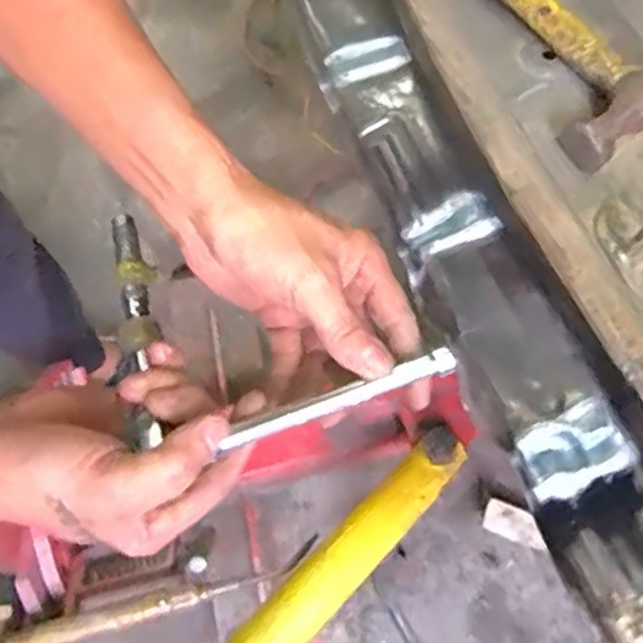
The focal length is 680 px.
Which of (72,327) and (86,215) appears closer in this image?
(72,327)

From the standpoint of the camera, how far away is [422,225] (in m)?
0.376

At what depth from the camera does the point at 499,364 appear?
342 millimetres

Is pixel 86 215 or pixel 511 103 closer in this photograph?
pixel 511 103

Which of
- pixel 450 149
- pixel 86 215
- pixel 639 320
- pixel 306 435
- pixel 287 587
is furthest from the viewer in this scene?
pixel 86 215

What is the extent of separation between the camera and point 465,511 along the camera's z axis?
1031 millimetres

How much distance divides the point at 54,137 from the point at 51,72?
1.009m

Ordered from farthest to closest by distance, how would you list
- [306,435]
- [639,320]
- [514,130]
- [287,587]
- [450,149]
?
1. [306,435]
2. [287,587]
3. [450,149]
4. [514,130]
5. [639,320]

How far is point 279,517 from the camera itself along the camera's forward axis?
37.39 inches

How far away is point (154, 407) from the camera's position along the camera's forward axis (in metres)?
0.354

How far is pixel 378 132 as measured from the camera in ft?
1.322

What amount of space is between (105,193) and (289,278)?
1.026 metres

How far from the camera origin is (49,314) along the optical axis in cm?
85.6

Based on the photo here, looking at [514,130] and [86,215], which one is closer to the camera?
[514,130]

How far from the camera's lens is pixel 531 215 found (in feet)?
1.085

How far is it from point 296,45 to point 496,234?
1309 mm

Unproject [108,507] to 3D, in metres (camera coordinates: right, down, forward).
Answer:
(-0.095, 0.081, 0.328)

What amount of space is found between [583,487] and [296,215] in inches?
7.44

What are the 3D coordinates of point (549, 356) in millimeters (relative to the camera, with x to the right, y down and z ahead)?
(114, 17, 339)

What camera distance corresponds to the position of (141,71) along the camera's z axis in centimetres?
34.6

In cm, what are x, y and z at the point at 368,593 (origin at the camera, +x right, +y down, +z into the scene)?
(6.7, 36.4, 98.6)

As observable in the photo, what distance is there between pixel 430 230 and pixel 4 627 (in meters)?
0.601

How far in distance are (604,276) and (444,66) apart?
0.148 metres
